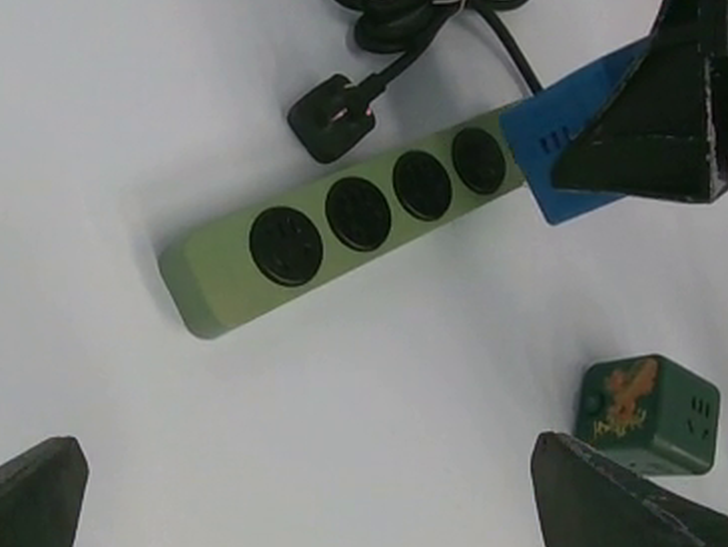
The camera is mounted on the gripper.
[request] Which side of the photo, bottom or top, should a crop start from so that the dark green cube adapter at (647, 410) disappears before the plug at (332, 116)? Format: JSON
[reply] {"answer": "bottom"}
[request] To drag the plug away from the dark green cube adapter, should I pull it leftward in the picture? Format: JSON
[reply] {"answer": "yes"}
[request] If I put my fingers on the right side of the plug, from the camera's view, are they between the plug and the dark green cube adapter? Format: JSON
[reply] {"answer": "yes"}
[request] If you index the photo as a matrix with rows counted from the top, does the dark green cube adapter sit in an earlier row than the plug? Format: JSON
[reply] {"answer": "no"}
